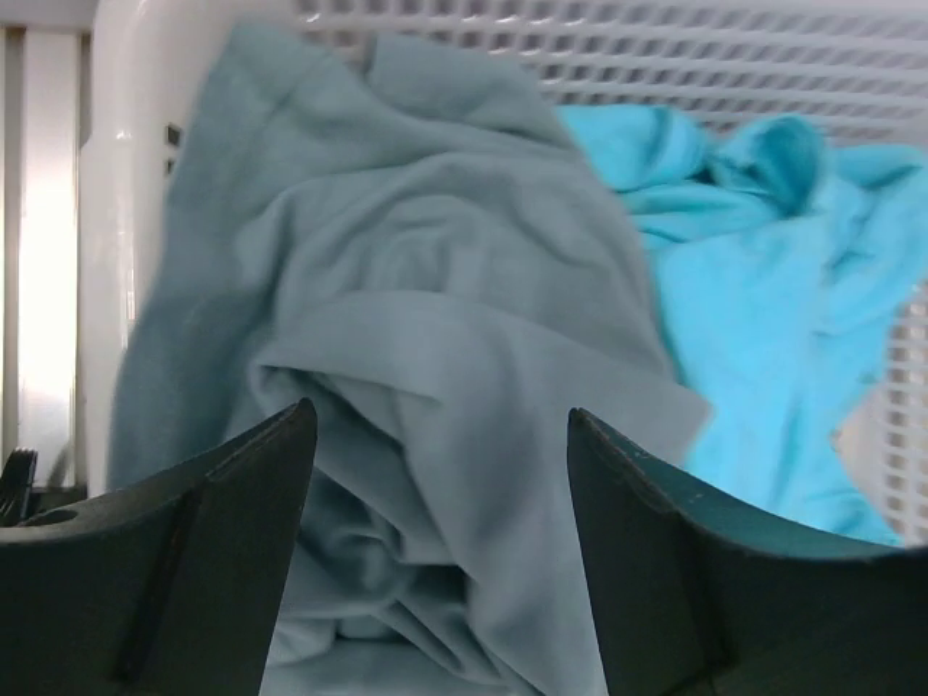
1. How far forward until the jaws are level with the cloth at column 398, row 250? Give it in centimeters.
6.3 cm
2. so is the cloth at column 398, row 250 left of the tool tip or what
Yes
